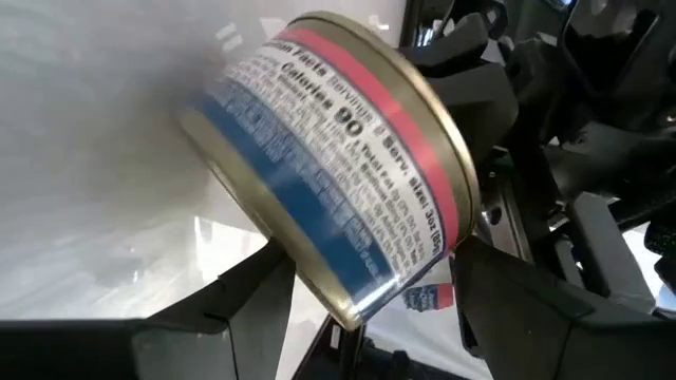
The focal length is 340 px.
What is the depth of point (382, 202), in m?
0.081
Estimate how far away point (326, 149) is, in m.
0.077
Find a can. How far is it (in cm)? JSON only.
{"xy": [320, 128], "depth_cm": 7.7}
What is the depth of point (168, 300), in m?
0.107
